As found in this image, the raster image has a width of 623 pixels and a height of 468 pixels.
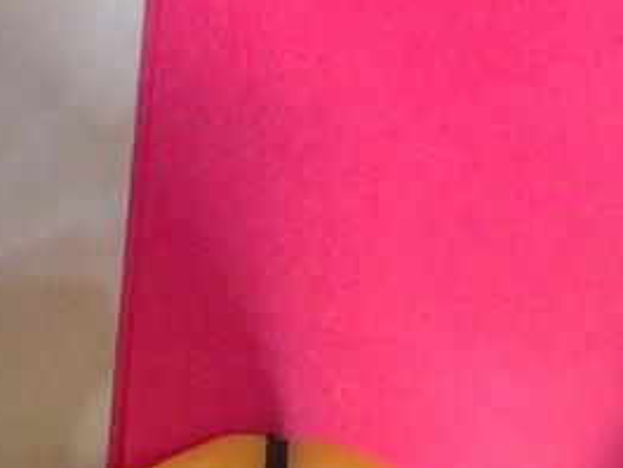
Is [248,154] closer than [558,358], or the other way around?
[248,154]

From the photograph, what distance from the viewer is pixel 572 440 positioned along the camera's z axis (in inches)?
5.26

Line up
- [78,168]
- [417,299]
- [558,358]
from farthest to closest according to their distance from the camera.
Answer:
[558,358] > [417,299] > [78,168]

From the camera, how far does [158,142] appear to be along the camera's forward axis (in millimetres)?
77

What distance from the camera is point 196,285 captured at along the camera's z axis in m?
0.084

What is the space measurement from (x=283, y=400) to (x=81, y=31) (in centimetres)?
4.4

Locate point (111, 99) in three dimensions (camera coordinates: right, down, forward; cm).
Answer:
(-1.6, -1.1, 7.3)

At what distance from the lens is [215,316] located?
0.285ft

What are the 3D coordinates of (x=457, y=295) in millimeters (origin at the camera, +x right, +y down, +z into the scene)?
(16, 7, 107)

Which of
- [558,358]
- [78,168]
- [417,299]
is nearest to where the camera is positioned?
[78,168]

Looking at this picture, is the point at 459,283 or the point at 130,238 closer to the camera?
the point at 130,238

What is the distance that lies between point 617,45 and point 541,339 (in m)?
0.038

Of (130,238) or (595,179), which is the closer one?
(130,238)

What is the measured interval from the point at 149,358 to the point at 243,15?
0.032 metres

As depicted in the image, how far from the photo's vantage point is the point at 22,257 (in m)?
0.073

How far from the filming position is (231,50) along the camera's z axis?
0.078 metres

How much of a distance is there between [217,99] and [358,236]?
0.077 feet

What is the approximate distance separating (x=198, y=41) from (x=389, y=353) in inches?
1.72

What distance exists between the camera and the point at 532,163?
109 mm

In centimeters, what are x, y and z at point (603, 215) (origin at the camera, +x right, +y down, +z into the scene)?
(3.7, -0.3, 12.1)

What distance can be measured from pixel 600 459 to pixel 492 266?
4.7 centimetres

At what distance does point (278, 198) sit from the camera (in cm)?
8.7

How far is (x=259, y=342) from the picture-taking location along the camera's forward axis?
91mm
